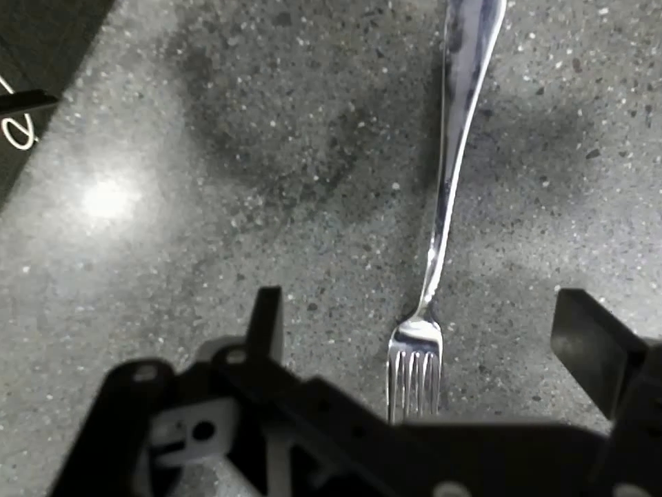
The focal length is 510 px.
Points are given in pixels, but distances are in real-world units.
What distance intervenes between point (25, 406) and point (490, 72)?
0.251 meters

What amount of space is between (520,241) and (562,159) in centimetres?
3.6

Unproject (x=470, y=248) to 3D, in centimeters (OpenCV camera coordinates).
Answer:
(5.8, 0.0, 21.3)

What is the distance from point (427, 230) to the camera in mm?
209

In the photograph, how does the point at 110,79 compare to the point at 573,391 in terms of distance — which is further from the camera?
the point at 573,391

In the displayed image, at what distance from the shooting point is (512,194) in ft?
0.670

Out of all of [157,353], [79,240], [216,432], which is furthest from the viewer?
[157,353]

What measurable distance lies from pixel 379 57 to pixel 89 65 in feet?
0.340

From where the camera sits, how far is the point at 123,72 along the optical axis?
181 millimetres

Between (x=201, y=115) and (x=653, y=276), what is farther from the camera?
(x=653, y=276)

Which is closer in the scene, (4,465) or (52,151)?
(52,151)

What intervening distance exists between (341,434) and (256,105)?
0.136m

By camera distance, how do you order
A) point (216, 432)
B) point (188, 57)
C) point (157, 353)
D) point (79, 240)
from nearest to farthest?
point (216, 432) → point (188, 57) → point (79, 240) → point (157, 353)

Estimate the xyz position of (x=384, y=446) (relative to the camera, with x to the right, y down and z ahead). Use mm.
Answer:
(8, 31, 80)

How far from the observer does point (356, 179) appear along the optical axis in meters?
0.199

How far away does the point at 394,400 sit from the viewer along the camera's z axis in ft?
0.795

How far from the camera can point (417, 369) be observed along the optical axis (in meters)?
0.235

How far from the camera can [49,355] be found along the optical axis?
0.227 m

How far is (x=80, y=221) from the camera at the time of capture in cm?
20.3

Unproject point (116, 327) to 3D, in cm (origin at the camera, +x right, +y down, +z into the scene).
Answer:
(-9.5, 3.5, 22.2)

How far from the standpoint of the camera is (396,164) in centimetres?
19.8

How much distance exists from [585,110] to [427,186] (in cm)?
6.4
